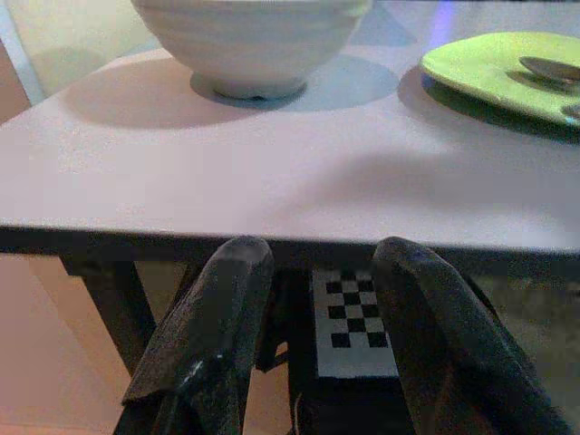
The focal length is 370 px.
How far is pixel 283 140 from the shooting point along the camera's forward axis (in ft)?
0.719

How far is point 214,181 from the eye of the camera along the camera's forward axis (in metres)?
0.185

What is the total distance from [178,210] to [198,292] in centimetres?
10.4

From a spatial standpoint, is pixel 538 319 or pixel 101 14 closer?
pixel 101 14

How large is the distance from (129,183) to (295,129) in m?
0.104

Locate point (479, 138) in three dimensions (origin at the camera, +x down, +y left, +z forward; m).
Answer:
(-0.049, -0.115, 0.224)

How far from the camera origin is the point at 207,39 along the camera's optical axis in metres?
0.212

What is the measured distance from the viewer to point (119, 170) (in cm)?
19.1

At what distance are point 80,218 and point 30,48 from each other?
237 mm

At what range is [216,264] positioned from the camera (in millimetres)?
77

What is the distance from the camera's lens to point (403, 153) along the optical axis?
0.209 meters

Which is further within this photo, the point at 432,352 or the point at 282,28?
the point at 282,28

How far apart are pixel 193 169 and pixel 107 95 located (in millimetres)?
136

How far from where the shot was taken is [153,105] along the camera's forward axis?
259 mm

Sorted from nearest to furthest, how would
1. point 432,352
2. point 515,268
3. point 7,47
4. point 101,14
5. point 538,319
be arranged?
point 432,352, point 515,268, point 7,47, point 101,14, point 538,319

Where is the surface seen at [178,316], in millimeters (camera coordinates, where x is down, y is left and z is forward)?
(18, 20, 65)

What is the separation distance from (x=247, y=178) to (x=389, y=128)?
0.104 m

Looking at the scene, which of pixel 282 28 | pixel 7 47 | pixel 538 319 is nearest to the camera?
pixel 282 28

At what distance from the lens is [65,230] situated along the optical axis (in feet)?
0.507

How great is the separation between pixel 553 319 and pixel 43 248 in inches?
45.49

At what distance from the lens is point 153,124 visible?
0.235 meters

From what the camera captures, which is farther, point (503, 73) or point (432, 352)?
point (503, 73)

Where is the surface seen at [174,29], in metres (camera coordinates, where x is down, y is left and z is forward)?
(-0.110, 0.069, 0.214)
